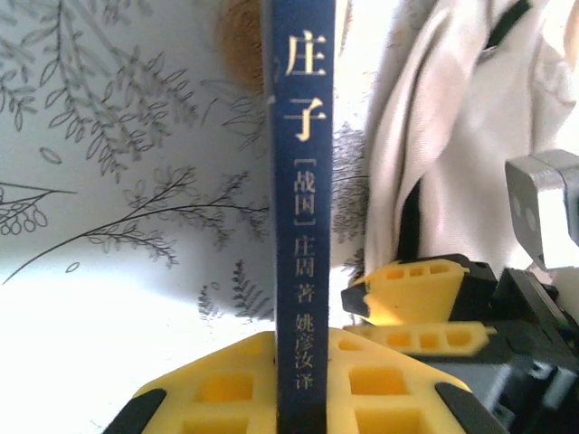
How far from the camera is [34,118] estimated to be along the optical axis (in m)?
0.090

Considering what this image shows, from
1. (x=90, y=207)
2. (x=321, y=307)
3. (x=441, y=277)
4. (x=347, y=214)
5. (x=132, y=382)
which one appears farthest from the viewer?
(x=347, y=214)

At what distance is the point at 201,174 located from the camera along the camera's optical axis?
13.2cm

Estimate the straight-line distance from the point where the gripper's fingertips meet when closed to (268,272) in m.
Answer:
0.083

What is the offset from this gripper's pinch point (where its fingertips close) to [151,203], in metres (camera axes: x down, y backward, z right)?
(-0.039, -0.026, -0.050)

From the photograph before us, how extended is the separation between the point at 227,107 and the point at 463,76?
161mm

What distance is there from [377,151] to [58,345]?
0.597 feet

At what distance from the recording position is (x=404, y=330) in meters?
0.148

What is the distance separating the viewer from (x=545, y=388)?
0.416 ft

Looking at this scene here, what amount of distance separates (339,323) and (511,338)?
4.63 inches

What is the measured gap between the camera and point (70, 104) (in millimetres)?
95

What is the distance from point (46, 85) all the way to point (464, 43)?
224 mm

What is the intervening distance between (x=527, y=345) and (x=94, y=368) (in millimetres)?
155

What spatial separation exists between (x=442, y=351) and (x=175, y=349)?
0.347ft

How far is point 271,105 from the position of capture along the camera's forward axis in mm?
45

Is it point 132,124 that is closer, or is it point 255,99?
point 132,124

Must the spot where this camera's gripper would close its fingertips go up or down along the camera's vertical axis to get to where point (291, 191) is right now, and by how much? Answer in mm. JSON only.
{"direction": "up", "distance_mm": 38}

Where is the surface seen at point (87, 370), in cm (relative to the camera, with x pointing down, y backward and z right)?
(5.2, -11.8, -7.0)

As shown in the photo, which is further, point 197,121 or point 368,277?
point 368,277

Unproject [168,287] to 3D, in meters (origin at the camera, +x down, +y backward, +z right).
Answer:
(0.026, -0.134, -0.047)

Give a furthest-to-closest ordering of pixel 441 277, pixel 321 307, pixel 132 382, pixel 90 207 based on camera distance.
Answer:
pixel 441 277 → pixel 132 382 → pixel 90 207 → pixel 321 307

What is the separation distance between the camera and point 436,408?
57 millimetres

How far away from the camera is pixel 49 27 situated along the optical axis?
0.087 metres

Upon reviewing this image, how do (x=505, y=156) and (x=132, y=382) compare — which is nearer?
(x=132, y=382)

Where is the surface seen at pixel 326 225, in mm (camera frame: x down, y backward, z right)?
(1, -50, 5)

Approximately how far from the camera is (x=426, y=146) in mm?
213

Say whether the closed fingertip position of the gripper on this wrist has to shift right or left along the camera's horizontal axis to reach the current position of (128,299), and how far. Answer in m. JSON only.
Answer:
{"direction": "left", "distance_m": 0.059}
